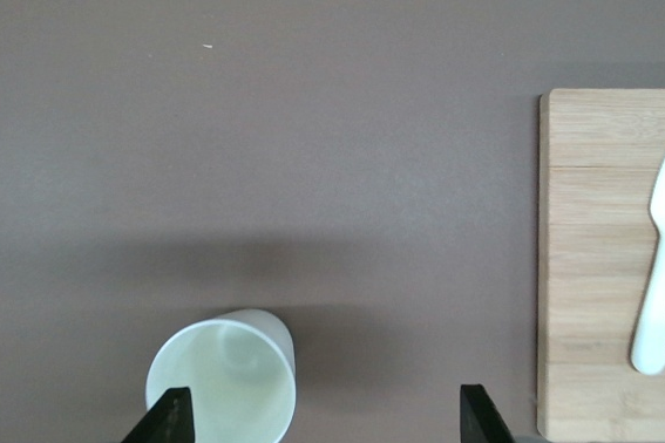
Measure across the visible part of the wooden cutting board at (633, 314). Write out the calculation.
True span ≈ 23.5 cm
Endpoints: (633, 89), (633, 441)
Span in pixels = 441 − 89 = 352 px
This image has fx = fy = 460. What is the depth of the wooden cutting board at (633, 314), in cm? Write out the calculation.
Distance from the camera = focal length × true span / span in pixels = 460 × 23.5 / 352 = 30.7 cm
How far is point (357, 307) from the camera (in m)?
0.311
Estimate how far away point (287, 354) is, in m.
0.254
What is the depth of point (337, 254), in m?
0.311
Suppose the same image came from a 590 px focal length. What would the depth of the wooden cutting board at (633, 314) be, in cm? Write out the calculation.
Distance from the camera = focal length × true span / span in pixels = 590 × 23.5 / 352 = 39.4 cm
